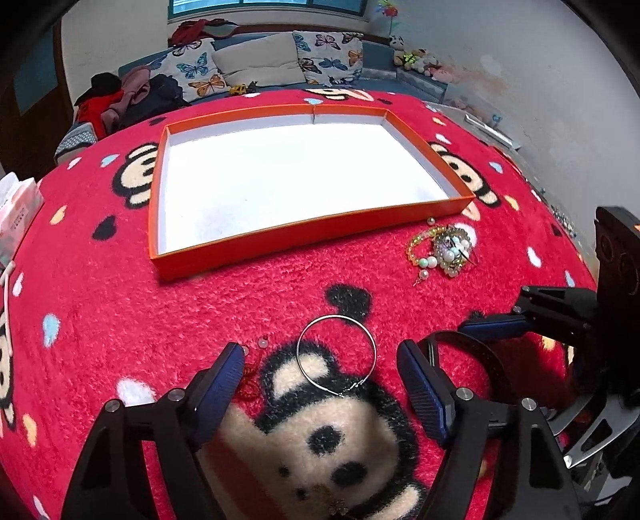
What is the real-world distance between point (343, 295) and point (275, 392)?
0.256ft

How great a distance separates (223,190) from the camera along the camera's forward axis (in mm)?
194

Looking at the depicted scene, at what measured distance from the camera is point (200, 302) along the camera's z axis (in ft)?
0.48

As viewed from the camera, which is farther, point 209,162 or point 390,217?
point 209,162

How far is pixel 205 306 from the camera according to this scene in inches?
5.77

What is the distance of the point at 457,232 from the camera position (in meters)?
0.21

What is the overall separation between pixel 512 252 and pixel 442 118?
37.2cm

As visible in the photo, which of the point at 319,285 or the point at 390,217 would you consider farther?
the point at 390,217

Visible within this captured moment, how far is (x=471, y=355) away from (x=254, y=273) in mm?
171

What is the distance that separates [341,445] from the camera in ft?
0.38

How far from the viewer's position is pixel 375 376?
0.459ft

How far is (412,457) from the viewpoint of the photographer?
0.376 feet

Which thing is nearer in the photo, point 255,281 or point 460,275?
point 255,281

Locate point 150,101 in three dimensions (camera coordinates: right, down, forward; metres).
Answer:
(-0.867, -0.899, 0.774)

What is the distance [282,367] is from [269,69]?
1.77m

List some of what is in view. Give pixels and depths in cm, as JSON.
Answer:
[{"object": "worktop", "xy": [200, 304], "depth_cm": 14.6}]

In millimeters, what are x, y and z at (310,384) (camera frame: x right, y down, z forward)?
(-6, 61, 133)

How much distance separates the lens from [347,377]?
0.14 metres
